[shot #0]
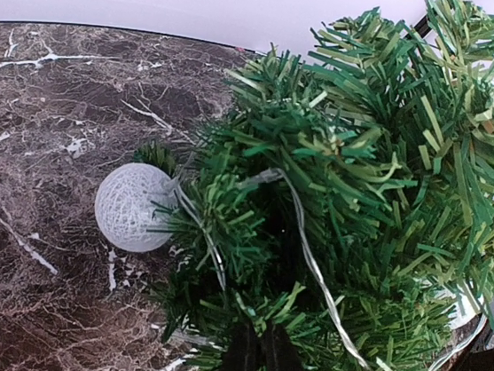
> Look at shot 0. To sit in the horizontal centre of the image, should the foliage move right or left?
Left.
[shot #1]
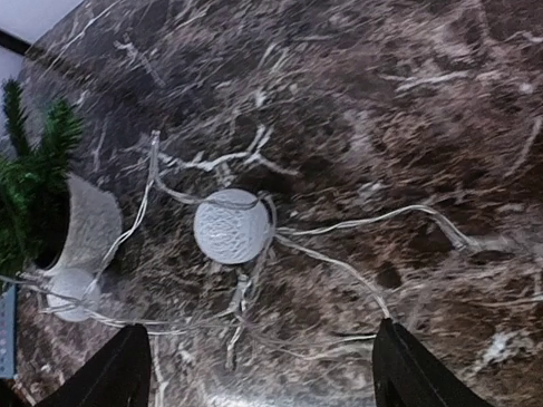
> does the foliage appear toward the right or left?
Left.
